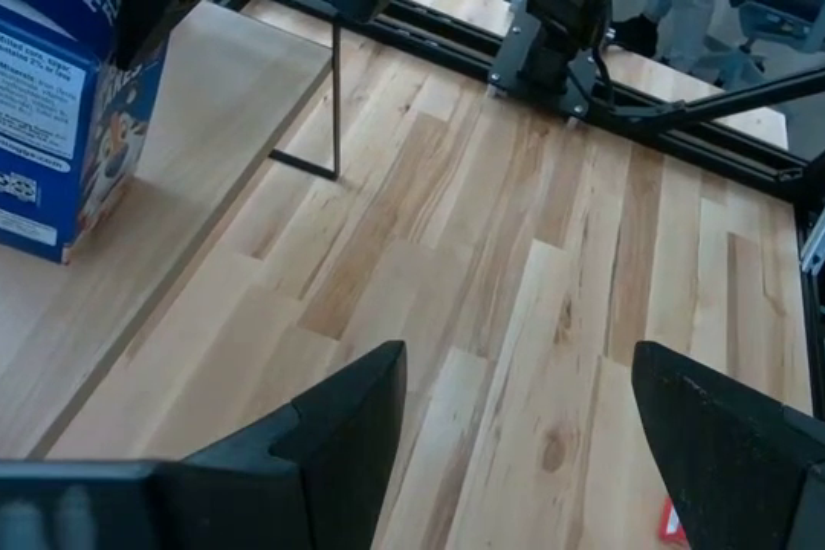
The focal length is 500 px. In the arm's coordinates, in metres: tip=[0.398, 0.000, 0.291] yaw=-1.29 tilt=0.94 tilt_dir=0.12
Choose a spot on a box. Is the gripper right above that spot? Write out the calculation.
Box: pixel (75, 48)
Going straight down, the gripper lands at: (407, 528)
Error right in the image ~ -0.147 m
Error up in the image ~ 0.115 m
Image right, in the arm's axes = (cos(yaw), sin(yaw)) = (cos(-1.29), sin(-1.29)) = (0.277, -0.961)
Image up, in the arm's axes = (-sin(yaw), cos(yaw)) = (0.961, 0.277)
Move = error right * image right + error up * image up = -0.147 * (0.277, -0.961) + 0.115 * (0.961, 0.277) = (0.070, 0.173) m
New position = tip + move = (0.398, 0.000) + (0.070, 0.173) = (0.468, 0.173) m
Distance to move = sqrt(0.070**2 + 0.173**2) = 0.187 m
Lined up (within 0.02 m)? 0.187 >= 0.02, so no
